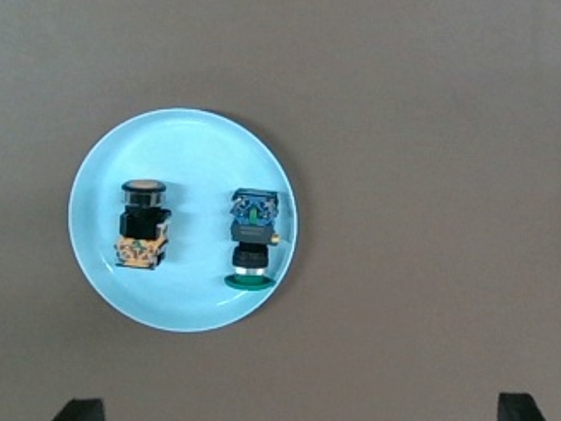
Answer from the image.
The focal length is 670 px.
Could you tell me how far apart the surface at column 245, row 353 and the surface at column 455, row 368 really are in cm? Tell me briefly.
Just about 18.0cm.

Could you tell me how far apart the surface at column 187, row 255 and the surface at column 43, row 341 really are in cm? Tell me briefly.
Just about 14.8cm.

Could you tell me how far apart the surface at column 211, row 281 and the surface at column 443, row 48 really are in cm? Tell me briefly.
Just about 26.9cm.

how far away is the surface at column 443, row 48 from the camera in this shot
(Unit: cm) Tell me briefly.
It's roughly 51.2cm from the lens.

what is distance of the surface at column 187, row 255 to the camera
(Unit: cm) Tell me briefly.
About 56.4cm.

